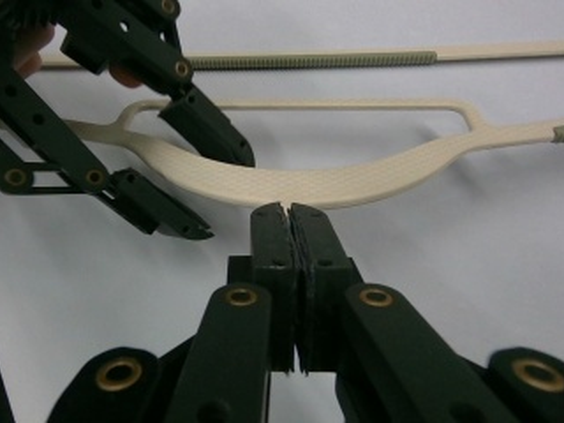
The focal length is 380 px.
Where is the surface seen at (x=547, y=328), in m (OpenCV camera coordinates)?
(0.096, 0.043, 0.146)

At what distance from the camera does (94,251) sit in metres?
0.164

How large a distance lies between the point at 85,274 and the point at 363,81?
0.165m

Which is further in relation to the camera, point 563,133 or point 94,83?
point 94,83

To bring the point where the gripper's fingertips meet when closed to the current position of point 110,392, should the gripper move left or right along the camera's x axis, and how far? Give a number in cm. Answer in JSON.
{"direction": "left", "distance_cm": 2.3}

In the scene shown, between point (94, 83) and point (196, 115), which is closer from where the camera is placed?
point (196, 115)

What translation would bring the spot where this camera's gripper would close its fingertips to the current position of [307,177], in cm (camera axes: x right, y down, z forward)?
(0.7, -1.7, 0.2)

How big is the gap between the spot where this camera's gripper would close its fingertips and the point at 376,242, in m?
0.062

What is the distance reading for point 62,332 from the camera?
14.8 cm

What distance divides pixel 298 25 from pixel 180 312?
17.5cm

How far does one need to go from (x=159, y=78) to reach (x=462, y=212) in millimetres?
135

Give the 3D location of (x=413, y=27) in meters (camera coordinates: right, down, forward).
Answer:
(0.074, -0.104, 0.221)

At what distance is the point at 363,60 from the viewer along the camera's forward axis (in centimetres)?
20.7

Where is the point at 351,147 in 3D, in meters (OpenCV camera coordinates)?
(0.033, -0.031, 0.185)

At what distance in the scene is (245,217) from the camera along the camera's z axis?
16.9 cm

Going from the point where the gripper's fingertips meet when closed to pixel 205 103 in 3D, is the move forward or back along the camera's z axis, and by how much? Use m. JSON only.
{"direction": "forward", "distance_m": 0.032}

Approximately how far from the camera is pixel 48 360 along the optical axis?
0.143 metres

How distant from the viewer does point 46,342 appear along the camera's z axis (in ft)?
0.479

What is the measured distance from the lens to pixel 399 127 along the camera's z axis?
0.189 metres

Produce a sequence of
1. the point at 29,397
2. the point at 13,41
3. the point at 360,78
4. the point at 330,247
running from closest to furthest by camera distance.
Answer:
the point at 330,247, the point at 13,41, the point at 29,397, the point at 360,78

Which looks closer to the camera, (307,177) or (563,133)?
(307,177)

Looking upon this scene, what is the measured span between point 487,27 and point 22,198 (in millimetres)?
261

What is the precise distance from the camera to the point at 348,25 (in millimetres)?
224

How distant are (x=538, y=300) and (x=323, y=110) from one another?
0.121 m

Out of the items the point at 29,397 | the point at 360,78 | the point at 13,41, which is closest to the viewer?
the point at 13,41

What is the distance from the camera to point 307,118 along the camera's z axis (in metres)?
0.193

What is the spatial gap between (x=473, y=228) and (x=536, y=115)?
0.072 metres
